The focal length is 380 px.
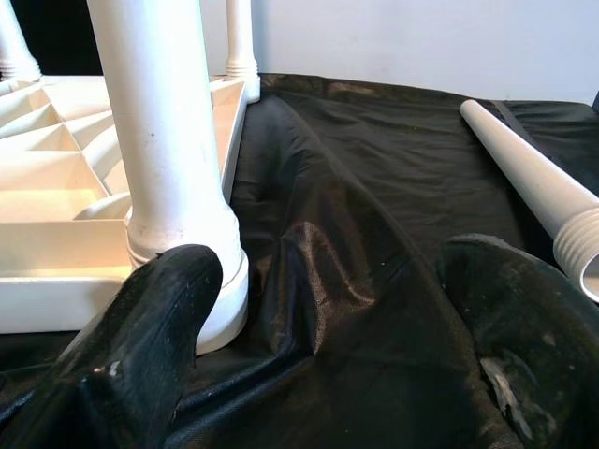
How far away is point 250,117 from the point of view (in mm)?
515

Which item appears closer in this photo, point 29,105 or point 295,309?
point 295,309

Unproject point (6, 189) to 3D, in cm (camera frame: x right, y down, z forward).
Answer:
(-23.0, -2.3, 29.4)

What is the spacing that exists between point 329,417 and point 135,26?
14.9 cm

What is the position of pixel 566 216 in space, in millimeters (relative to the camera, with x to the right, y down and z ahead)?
(171, -2, 241)

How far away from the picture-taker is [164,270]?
77mm

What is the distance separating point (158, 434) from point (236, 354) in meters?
0.099

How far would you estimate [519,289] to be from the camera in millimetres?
71

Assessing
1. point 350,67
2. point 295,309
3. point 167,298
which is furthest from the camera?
point 350,67

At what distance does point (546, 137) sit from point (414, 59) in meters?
0.313

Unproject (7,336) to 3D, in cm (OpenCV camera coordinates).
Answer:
(-14.1, 5.7, 18.1)

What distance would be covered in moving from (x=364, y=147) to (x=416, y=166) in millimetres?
70

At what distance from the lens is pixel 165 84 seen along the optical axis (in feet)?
0.394

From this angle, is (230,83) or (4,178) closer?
(4,178)

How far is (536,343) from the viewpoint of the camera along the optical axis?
0.067 meters

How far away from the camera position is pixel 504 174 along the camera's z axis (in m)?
0.372

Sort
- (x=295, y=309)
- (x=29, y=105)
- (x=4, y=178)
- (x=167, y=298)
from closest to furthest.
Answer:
(x=167, y=298)
(x=295, y=309)
(x=4, y=178)
(x=29, y=105)

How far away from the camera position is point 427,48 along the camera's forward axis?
2.258ft

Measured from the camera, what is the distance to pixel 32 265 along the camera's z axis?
8.56 inches

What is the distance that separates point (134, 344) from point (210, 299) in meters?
0.034

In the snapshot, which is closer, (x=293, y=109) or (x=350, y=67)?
(x=293, y=109)

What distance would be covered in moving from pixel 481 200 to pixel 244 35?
0.424m

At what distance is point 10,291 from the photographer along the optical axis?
0.176 m
